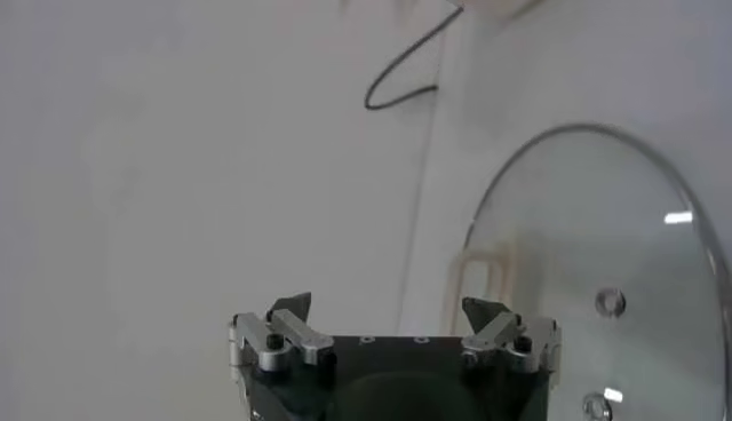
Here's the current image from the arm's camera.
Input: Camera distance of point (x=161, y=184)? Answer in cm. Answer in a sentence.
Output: That's 56.1 cm.
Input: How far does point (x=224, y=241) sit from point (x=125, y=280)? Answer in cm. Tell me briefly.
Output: approx 14.6 cm
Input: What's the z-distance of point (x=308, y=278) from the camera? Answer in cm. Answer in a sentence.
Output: Point (x=308, y=278) sits about 59.6 cm away.
